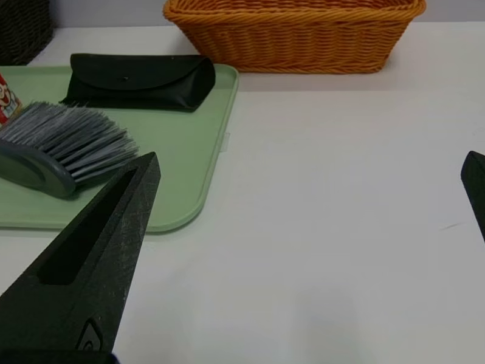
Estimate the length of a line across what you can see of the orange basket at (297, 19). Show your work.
Real span ≈ 26.5 cm
Edges: (165, 17), (416, 17)
Apparent span = 416 − 165 = 251 px
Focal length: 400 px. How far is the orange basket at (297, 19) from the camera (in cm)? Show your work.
Depth = focal length × real span ÷ apparent span = 400 × 26.5 ÷ 251 = 42.2 cm
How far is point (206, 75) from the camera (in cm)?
45.9
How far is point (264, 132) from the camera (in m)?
0.405
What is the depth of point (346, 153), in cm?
37.6
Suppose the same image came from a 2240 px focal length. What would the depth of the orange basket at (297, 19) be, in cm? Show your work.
Depth = focal length × real span ÷ apparent span = 2240 × 26.5 ÷ 251 = 236.5 cm
